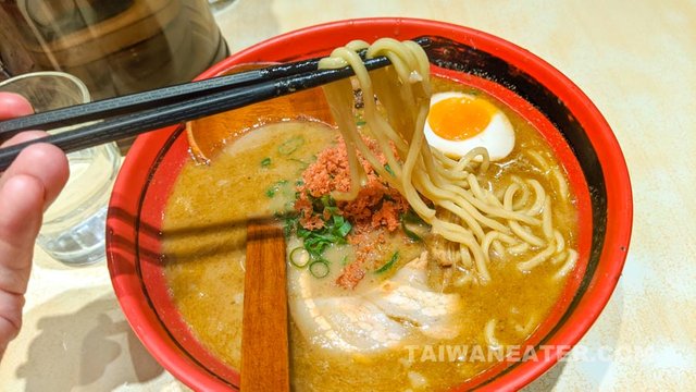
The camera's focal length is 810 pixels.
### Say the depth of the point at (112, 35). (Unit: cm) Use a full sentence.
The camera is separated from the point at (112, 35) by 39.3 cm.

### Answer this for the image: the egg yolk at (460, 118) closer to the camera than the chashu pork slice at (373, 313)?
No.

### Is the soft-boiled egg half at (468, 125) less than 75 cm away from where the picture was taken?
Yes.

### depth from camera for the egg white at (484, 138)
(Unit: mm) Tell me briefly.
The egg white at (484, 138) sits 386 mm from the camera.

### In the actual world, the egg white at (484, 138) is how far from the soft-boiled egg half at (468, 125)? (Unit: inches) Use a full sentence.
Going straight from the egg white at (484, 138) to the soft-boiled egg half at (468, 125) covers 0.4 in.

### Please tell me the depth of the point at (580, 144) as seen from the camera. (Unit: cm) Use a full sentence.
The point at (580, 144) lies at roughly 35.7 cm from the camera.

